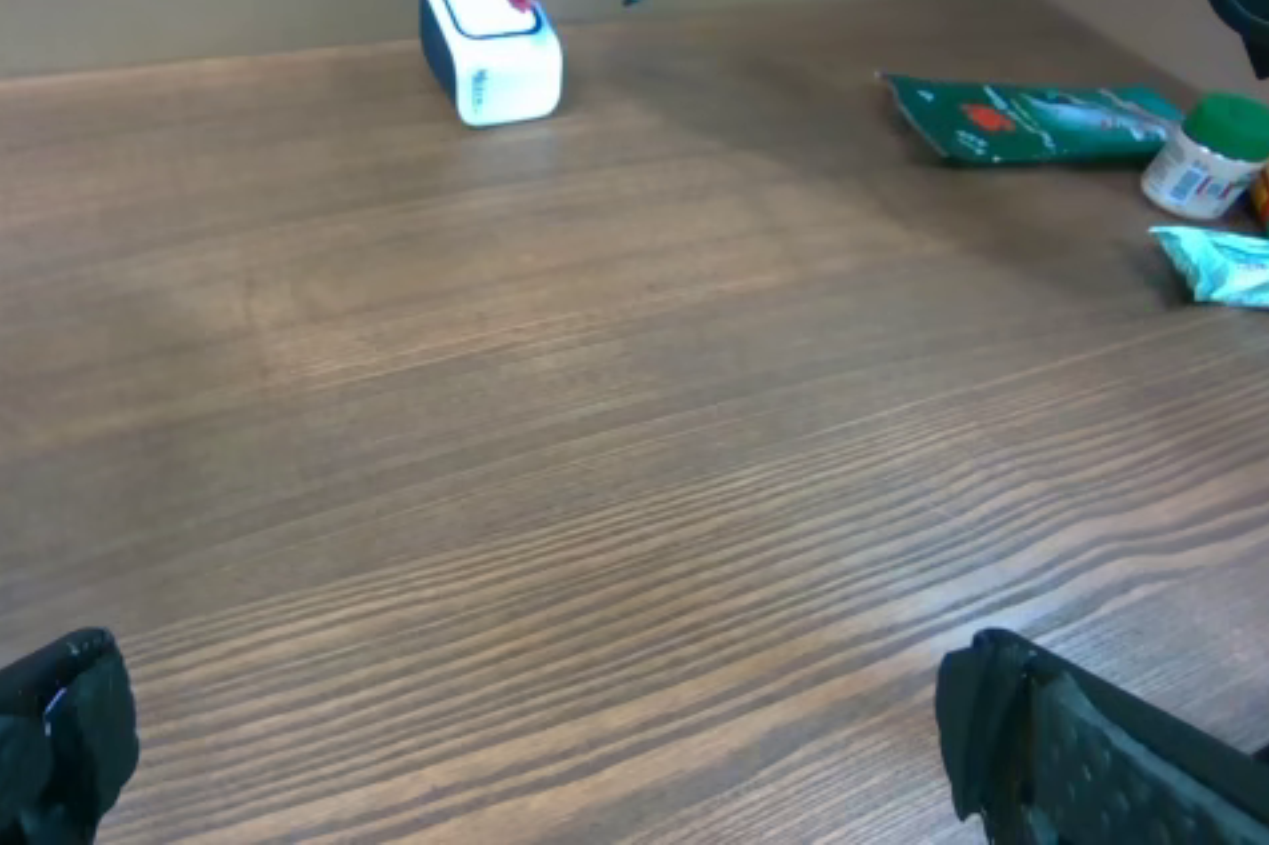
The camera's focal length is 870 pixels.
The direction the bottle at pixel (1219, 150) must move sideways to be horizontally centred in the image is left.
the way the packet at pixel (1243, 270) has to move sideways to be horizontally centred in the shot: left.
